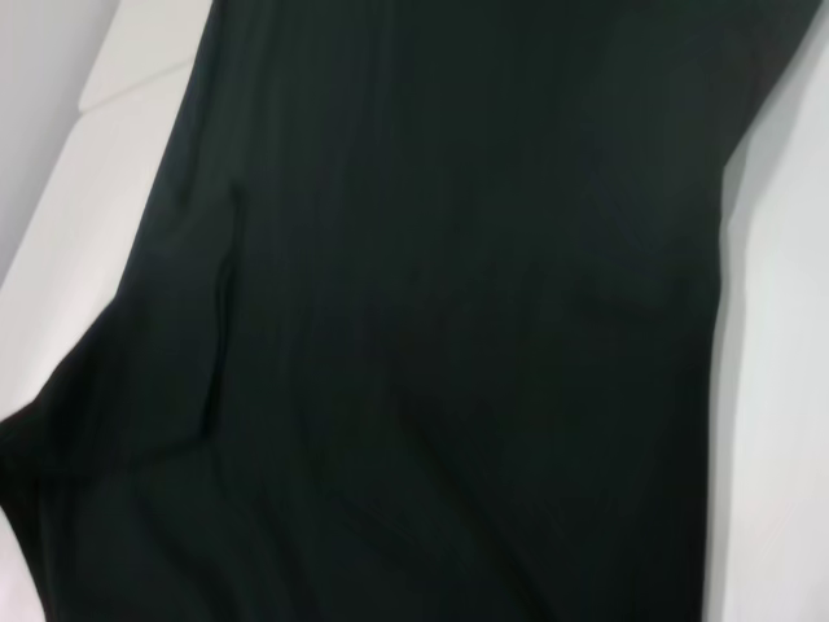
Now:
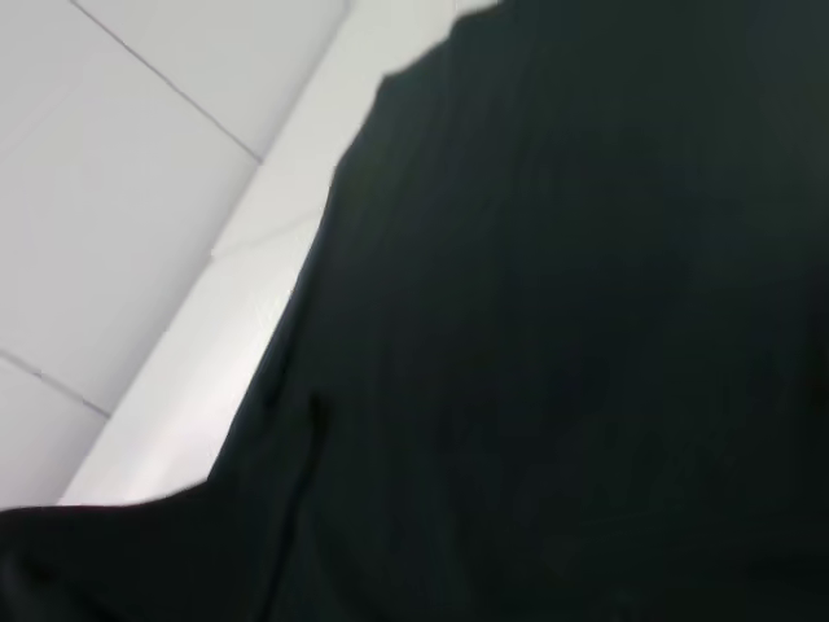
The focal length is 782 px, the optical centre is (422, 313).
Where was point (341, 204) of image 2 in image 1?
[223, 55]
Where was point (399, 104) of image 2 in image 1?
out of view
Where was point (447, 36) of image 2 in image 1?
out of view
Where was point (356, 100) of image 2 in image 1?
out of view
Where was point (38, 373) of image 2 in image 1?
out of view
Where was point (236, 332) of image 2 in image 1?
[116, 219]
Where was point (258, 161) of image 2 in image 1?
out of view
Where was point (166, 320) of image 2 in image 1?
[35, 192]
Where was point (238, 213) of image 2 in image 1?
[102, 56]
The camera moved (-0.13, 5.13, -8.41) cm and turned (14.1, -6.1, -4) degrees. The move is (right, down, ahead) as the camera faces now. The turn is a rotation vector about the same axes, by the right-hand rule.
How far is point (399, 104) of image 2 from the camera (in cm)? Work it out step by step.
In image 1: out of view, so can't triangulate
Estimated depth ≈ 78.4 cm
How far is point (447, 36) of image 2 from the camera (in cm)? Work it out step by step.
In image 1: out of view, so can't triangulate
Estimated depth ≈ 79.8 cm
